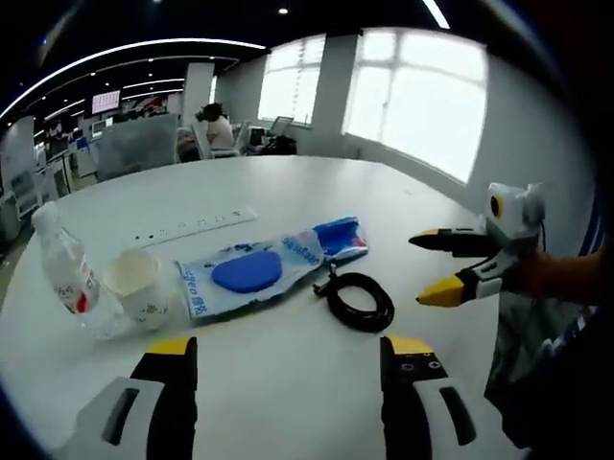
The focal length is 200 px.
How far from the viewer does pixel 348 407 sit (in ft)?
0.36

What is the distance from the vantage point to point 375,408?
10.9 cm

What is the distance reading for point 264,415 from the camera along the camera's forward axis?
96 mm

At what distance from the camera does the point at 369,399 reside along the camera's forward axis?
0.378 ft
